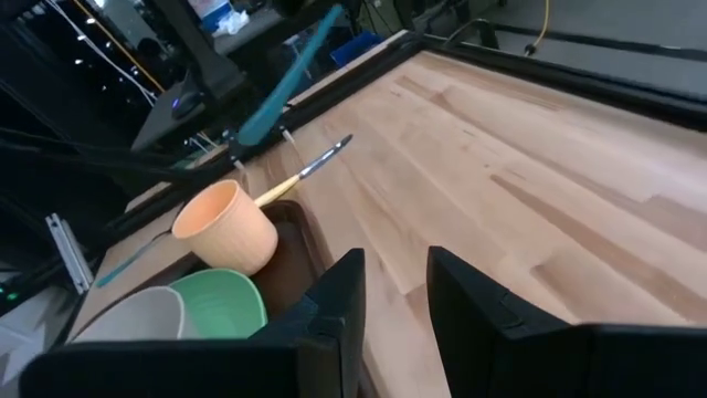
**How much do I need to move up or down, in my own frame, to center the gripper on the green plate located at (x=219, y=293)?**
17.5 centimetres down

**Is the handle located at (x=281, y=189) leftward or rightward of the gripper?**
left

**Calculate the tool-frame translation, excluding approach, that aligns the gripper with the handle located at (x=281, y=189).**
12.8 centimetres to the left / 11.5 centimetres down

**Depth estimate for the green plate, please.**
~38.7 centimetres

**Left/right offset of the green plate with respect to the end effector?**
16.4 centimetres to the left

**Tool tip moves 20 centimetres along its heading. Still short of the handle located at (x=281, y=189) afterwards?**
yes

